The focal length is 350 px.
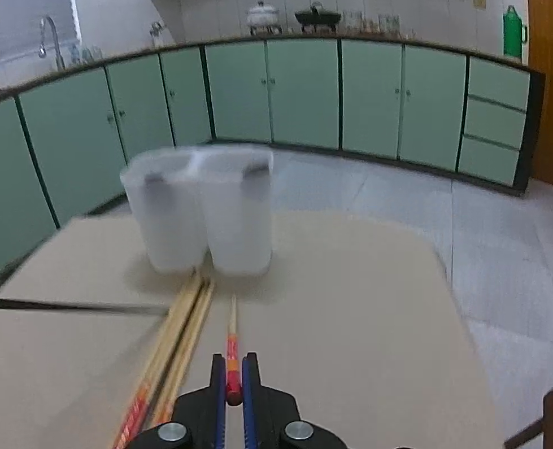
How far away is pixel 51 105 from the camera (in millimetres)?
1237

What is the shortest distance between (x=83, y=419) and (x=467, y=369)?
13.17 inches

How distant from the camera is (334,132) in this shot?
2.096 meters

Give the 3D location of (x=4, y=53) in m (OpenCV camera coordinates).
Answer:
(-1.449, -1.048, 1.325)

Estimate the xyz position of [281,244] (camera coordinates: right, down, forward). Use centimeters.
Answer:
(0.6, 2.4, 42.9)

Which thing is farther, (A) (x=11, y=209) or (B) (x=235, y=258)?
(A) (x=11, y=209)

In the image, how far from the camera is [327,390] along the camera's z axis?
24.9 cm

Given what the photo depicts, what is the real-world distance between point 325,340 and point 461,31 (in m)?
2.443

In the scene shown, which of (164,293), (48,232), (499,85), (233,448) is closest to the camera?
(233,448)

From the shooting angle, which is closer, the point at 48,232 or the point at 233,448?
the point at 233,448

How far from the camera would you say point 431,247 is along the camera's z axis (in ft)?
1.376

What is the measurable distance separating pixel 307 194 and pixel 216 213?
4.579 ft

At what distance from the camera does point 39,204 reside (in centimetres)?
128.9

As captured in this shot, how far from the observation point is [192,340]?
294 mm

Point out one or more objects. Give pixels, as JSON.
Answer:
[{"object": "red-ended chopstick", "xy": [231, 342]}]

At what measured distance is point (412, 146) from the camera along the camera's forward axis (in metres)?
1.910

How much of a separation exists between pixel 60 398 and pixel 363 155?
2079 mm

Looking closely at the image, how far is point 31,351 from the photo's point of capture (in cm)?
27.6
